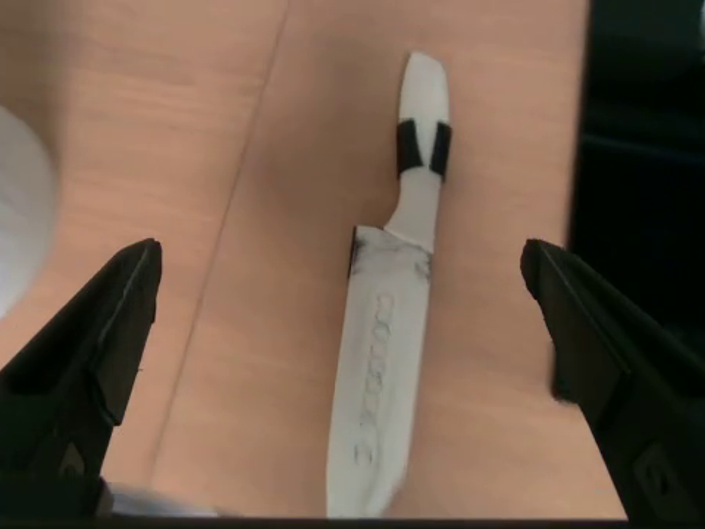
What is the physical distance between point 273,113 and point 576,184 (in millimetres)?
191

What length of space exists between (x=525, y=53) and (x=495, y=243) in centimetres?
13.7

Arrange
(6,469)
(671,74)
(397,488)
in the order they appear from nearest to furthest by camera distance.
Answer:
(6,469) < (397,488) < (671,74)

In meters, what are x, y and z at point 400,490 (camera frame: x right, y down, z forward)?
(0.024, 0.115, 0.246)

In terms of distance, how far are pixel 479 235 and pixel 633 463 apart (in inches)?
8.02

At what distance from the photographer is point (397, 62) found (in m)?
0.321

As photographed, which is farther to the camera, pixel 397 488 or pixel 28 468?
pixel 397 488

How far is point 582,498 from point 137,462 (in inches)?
8.97

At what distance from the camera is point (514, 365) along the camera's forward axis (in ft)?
0.874

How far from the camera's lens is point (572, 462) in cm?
25.4

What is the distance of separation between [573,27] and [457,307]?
0.701 feet

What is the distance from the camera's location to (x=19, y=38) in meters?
0.312

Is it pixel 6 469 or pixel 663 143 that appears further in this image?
pixel 663 143

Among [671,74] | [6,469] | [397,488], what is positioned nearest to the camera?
[6,469]

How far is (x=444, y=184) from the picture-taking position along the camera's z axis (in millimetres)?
296

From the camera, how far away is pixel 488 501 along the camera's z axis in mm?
247

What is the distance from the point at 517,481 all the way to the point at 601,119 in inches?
8.73

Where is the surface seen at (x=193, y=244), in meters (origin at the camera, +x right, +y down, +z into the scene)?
(-0.094, -0.012, 0.277)

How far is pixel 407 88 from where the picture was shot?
30.9 centimetres

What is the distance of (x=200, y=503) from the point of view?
0.239 m

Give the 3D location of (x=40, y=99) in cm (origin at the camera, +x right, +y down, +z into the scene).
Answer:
(-20.8, -11.1, 30.0)

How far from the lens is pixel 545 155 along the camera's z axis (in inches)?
11.97

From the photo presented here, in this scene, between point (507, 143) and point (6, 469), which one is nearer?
point (6, 469)
